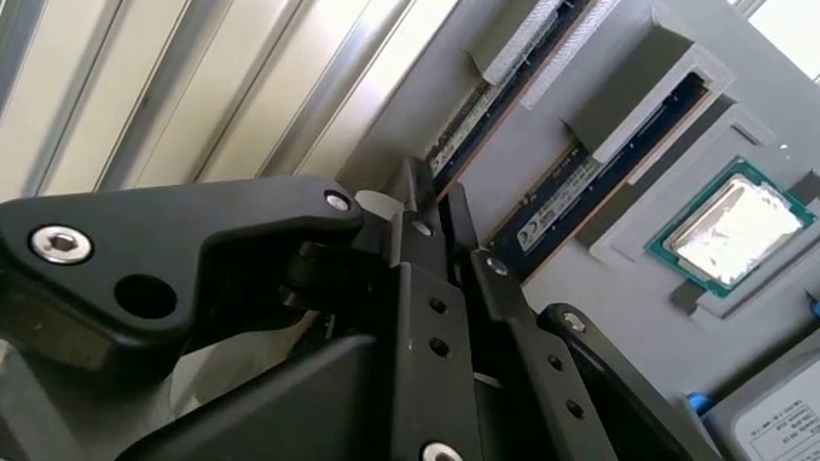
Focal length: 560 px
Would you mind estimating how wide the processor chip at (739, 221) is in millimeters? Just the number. 36
